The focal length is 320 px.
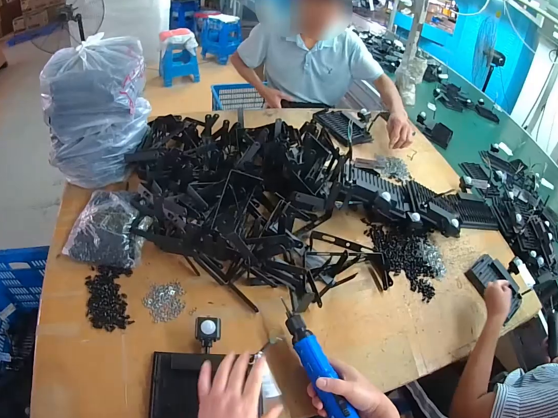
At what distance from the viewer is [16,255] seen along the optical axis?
2.078 ft

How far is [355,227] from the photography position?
0.75 meters

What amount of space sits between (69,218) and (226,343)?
46.3cm

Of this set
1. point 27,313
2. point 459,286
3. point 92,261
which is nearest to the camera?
point 92,261

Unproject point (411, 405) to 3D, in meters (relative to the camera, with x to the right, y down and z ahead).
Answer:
(0.391, 0.529, 0.702)

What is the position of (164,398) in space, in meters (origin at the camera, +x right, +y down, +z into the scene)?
(-0.167, 0.288, 0.394)

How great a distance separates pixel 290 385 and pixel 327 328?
132 mm

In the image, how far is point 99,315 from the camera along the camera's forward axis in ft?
1.61

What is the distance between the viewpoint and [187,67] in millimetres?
2863

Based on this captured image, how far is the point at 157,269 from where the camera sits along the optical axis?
0.59m

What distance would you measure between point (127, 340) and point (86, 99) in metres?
0.50

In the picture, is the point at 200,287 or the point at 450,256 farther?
the point at 450,256

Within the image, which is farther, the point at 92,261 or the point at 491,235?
the point at 491,235

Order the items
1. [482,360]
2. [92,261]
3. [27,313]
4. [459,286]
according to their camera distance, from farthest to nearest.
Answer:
[27,313], [459,286], [92,261], [482,360]

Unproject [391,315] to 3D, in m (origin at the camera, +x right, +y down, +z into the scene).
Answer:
(0.236, 0.212, 0.597)

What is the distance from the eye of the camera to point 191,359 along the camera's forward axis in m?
0.44

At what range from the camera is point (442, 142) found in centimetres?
117.7

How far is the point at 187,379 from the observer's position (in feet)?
1.35

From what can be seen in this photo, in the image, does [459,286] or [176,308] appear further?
[459,286]

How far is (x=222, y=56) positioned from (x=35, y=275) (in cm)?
328.2

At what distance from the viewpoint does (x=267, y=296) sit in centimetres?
58.8

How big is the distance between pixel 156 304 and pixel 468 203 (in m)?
0.91

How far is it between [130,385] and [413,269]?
63.7 centimetres
